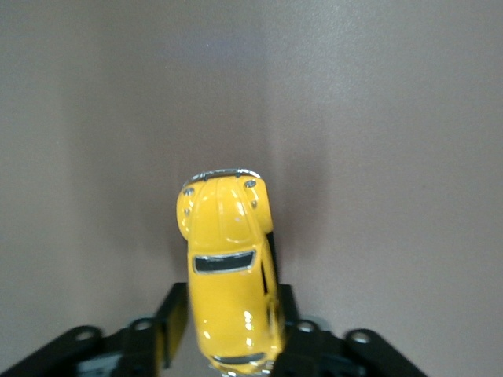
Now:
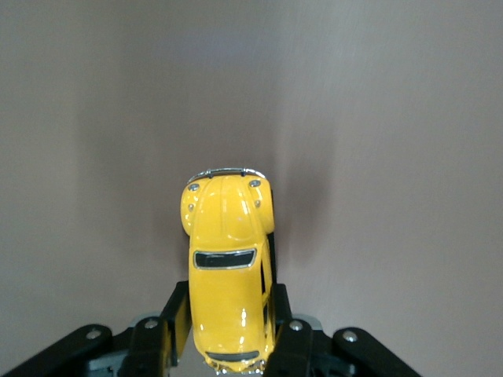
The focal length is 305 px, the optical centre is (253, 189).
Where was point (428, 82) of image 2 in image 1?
[410, 336]
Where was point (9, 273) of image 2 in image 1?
out of view
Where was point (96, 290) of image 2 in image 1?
out of view
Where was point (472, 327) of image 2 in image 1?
out of view
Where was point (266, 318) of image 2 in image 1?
moved
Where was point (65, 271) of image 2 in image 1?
out of view
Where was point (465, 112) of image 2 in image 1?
[448, 360]
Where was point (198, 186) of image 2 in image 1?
moved
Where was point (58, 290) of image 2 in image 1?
out of view
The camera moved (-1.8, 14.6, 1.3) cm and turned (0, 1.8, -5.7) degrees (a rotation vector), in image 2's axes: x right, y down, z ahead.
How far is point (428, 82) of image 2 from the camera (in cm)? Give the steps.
Match in image 1: (410, 336)
Lens distortion: small
Without the rotation = (410, 336) rotated by (0, -1.8, 5.7) degrees = (383, 348)
Parallax in y = 348 − 82 = 266 px
Pixels from centre = 348 − 189 = 159 px
Depth = (focal length × move down − pixels from centre × move ahead) ÷ parallax = (305 × 14.6 − 159 × 1.3) ÷ 266 = (4453 − 206.7) ÷ 266 = 4246.3 ÷ 266 = 16.0 cm
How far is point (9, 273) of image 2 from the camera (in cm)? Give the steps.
Match in image 1: out of view, so can't triangulate
Depth by eye ≈ 17.6 cm
